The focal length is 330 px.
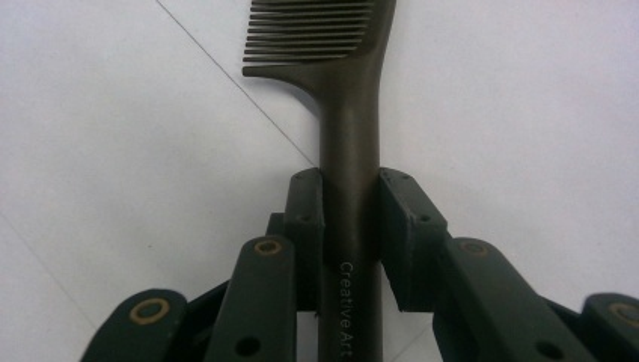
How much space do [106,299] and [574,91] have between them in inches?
6.95

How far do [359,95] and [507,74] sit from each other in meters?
0.061

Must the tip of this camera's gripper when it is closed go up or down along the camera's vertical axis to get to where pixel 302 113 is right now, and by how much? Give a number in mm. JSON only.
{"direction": "up", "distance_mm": 32}

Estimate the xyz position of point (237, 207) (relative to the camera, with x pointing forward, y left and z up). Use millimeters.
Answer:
(112, 28, -9)

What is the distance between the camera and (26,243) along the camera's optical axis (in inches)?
4.46

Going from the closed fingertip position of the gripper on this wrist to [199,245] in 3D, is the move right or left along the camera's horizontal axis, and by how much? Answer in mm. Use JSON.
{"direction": "left", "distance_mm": 50}

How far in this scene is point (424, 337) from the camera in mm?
107

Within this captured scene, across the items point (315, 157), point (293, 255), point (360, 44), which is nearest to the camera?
point (293, 255)

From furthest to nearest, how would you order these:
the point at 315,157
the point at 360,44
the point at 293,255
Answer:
the point at 315,157
the point at 360,44
the point at 293,255

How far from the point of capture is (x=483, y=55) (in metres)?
0.114

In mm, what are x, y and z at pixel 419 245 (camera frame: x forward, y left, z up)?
(71, -22, -14)

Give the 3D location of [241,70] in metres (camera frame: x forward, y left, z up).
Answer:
(0.116, 0.027, 0.040)

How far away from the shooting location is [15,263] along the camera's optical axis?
0.370ft

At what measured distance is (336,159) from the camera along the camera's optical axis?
0.089 metres

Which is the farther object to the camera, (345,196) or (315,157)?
(315,157)

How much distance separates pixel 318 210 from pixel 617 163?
0.354 ft

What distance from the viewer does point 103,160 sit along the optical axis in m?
0.115

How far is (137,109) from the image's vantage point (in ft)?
0.381

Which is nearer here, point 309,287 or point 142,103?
point 309,287

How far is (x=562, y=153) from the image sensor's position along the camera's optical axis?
0.363 feet

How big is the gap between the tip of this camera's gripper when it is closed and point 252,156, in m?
0.036

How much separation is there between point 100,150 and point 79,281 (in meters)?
0.046

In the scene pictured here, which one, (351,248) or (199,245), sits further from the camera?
(199,245)

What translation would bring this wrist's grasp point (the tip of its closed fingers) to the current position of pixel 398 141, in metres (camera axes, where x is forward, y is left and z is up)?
(0.000, -0.019, 0.022)

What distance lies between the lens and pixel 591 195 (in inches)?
4.30

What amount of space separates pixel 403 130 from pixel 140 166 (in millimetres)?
92

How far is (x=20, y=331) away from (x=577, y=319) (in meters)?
0.160
